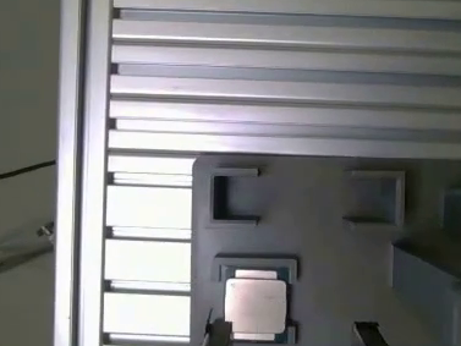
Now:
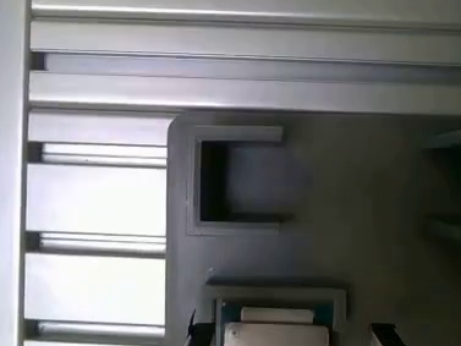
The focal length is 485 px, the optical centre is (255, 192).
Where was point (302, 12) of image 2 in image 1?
[272, 95]
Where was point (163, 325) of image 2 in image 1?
[189, 283]
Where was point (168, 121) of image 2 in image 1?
[192, 160]
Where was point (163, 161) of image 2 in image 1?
[189, 184]
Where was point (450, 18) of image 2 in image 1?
[360, 99]
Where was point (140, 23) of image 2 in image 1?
[175, 101]
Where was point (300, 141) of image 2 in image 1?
[270, 172]
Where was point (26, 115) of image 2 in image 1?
[106, 156]
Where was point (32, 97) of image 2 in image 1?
[110, 145]
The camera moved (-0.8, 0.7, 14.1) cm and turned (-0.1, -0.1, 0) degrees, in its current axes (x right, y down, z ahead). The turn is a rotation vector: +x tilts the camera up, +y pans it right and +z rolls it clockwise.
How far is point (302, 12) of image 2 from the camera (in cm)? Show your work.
Same point in image 1: (272, 95)
Lens distortion: small
Corrected for the turn = (272, 95) rotated by (0.1, 0.1, 0) degrees = (273, 94)
Parallax in y = 94 - 12 = 82 px
Pixels from centre = 94 - 192 = -98 px
Depth = (focal length · move down - pixels from centre · move ahead) / parallax = (485 · 0.7 - (-98) · 14.1) / 82 = (339.5 - (-1381.8)) / 82 = 1721.3 / 82 = 21.0 cm
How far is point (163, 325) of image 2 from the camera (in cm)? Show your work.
Same point in image 1: (189, 283)
Lens distortion: small
Corrected for the turn = (189, 283) rotated by (0.1, 0.1, 0) degrees = (190, 282)
Parallax in y = 282 - 325 = -43 px
Pixels from centre = 282 - 192 = 90 px
Depth = (focal length · move down - pixels from centre · move ahead) / parallax = (485 · 0.7 - 90 · 14.1) / (-43) = (339.5 - 1269) / (-43) = -929.5 / (-43) = 21.6 cm
